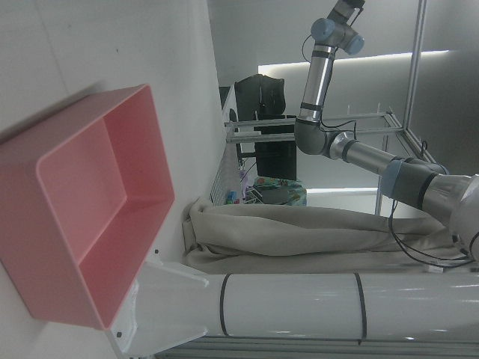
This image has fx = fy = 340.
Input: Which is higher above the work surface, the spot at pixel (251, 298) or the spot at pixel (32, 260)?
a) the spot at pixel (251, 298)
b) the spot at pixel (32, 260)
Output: a
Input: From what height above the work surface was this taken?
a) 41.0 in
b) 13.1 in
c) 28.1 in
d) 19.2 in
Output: b
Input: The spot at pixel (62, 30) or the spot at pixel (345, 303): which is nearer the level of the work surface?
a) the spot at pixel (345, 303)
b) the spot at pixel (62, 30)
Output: b
